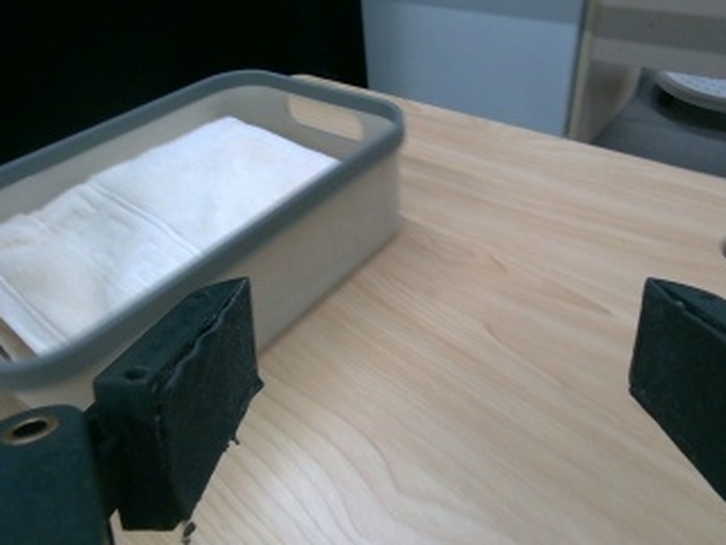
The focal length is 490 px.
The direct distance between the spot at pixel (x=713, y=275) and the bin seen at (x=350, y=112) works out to 0.265 metres.
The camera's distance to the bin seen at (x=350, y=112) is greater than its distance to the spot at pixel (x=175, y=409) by 0.287 metres.
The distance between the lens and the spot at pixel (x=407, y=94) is 1.628 metres.
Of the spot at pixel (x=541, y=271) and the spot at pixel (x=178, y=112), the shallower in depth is the spot at pixel (x=541, y=271).
